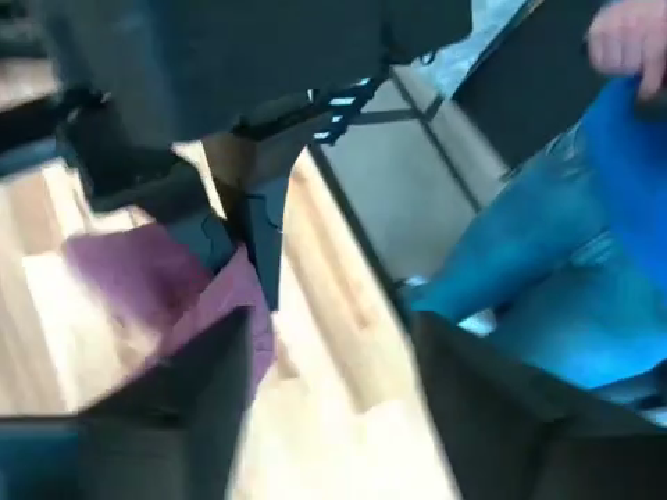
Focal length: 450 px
Q1. For this image, determine the depth of the hat at pixel 191,284. [inches] Round it. Just the number.
A1. 7

Q2. Should the jaws be shifted right to match up with the hat at pixel 191,284? Return a boolean.
A2. false

